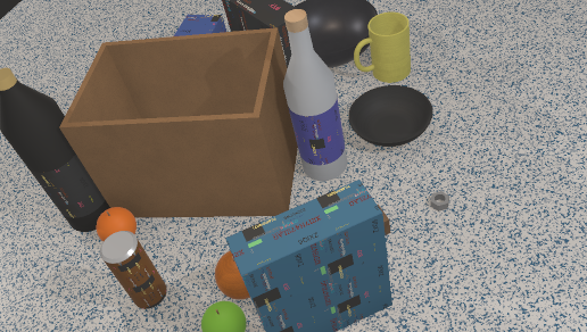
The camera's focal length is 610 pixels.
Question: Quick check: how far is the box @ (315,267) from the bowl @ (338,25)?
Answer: 0.697 meters

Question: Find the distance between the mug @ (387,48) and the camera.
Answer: 1.085 meters

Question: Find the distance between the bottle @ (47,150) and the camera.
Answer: 0.885 meters

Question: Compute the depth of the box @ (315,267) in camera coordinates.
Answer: 0.706 meters

